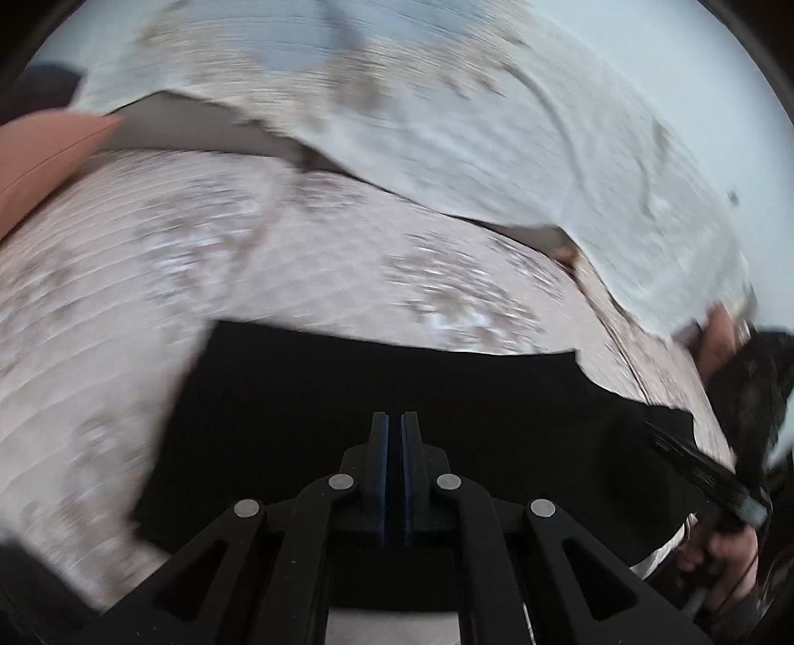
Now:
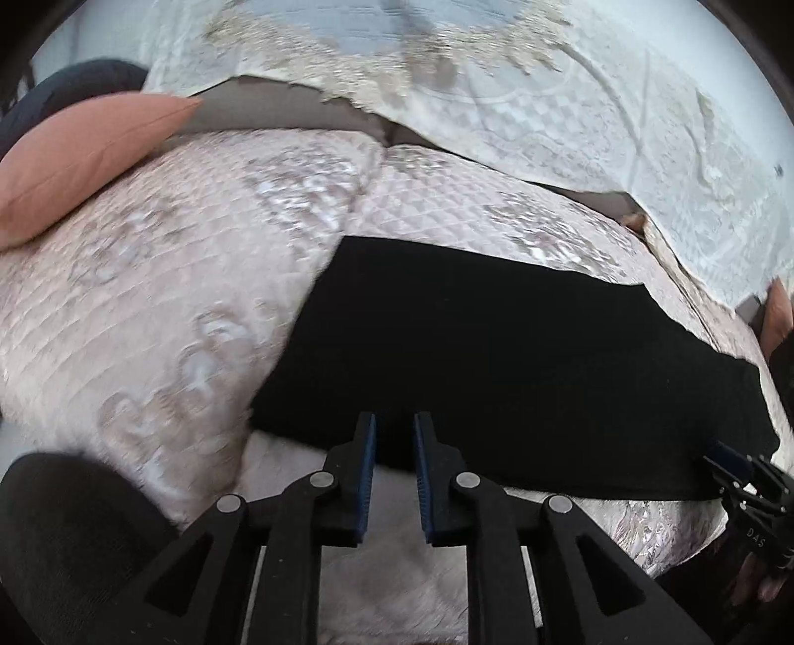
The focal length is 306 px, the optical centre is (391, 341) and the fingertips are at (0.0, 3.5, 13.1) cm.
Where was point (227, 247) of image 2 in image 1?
[103, 334]
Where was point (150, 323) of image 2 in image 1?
[44, 429]
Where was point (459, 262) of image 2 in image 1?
[329, 352]
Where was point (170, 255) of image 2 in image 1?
[58, 341]
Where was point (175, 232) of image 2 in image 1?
[65, 307]
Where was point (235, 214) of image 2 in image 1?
[118, 283]
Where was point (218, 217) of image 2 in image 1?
[103, 287]
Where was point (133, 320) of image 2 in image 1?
[32, 422]
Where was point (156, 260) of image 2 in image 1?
[45, 347]
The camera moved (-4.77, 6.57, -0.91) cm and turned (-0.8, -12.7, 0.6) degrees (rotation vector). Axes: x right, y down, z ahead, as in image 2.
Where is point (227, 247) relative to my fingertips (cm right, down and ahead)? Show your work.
In image 1: (103, 334)
Lens distortion: too large to triangulate
Estimated depth ≈ 20.0 cm
Right of the camera ≈ -12.4 cm
Down from the camera ≈ -7.1 cm
From the fingertips = (right, down, depth) - fingertips = (-12.4, -7.1, 20.0) - (0.0, 3.5, 13.1) = (-12.4, -10.6, 6.9) cm
Between the fingers? no
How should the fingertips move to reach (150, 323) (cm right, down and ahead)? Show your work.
In image 1: (44, 429)
Lens distortion: too large to triangulate
Estimated depth ≈ 13.9 cm
Right of the camera ≈ -14.2 cm
Down from the camera ≈ -1.1 cm
From the fingertips = (right, down, depth) - fingertips = (-14.2, -1.1, 13.9) - (0.0, 3.5, 13.1) = (-14.2, -4.6, 0.8) cm
Between the fingers? no
